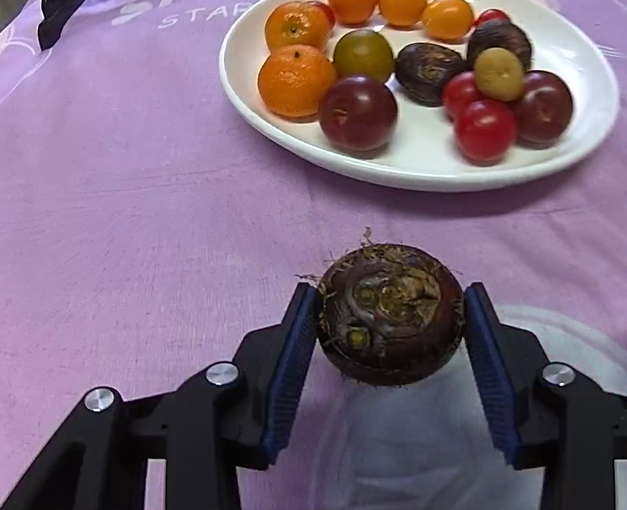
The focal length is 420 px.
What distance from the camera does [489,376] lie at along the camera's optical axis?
0.087 m

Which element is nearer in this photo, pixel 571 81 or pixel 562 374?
pixel 562 374

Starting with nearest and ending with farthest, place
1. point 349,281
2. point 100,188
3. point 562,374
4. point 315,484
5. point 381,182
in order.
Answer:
1. point 562,374
2. point 349,281
3. point 315,484
4. point 381,182
5. point 100,188

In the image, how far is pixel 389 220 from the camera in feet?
0.645

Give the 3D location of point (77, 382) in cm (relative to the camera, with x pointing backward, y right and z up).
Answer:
(-16.4, -10.8, -6.0)

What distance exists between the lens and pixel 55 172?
23.2 centimetres

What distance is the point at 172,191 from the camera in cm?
21.7

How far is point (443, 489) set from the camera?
13.2 cm

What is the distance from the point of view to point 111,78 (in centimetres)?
28.1

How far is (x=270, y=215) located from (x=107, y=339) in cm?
9.9

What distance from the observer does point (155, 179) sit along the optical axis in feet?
0.730

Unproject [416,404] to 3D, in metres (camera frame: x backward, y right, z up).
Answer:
(-0.151, 0.037, -0.058)

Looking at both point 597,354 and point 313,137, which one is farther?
point 313,137

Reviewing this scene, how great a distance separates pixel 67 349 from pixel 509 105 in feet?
0.820

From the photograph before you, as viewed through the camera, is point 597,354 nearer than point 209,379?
No

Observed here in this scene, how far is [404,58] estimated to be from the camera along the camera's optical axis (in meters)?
0.219

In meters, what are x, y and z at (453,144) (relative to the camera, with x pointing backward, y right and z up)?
(-0.211, 0.075, 0.059)

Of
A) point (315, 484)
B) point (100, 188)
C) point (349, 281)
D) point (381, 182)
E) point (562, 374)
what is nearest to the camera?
point (562, 374)

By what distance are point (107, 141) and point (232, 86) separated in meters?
0.099

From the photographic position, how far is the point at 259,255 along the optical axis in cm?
19.3

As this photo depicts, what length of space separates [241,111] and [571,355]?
7.40 inches

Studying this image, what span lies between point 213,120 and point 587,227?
224 millimetres

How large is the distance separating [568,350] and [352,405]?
93mm
